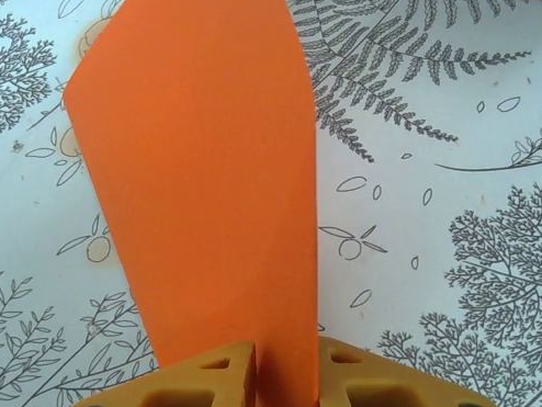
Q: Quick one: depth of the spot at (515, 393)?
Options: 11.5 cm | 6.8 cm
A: 11.5 cm
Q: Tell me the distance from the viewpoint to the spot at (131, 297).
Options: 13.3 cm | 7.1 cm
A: 13.3 cm
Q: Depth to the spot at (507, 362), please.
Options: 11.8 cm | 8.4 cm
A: 11.8 cm
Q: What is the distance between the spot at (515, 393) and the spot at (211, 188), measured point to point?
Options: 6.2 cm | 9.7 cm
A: 9.7 cm
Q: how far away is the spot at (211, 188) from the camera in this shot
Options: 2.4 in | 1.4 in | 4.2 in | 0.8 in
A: 4.2 in
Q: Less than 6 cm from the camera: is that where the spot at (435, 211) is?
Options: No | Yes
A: No
